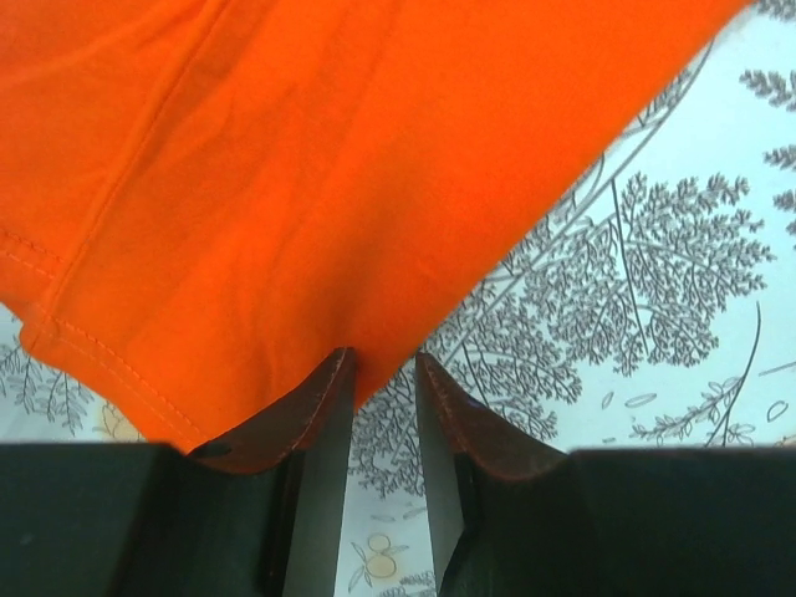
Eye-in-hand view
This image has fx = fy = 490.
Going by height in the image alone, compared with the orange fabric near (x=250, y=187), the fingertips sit lower.
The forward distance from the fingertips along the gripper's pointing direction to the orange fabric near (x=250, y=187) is 1.2 inches.
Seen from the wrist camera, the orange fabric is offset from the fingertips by 1.5 inches left.
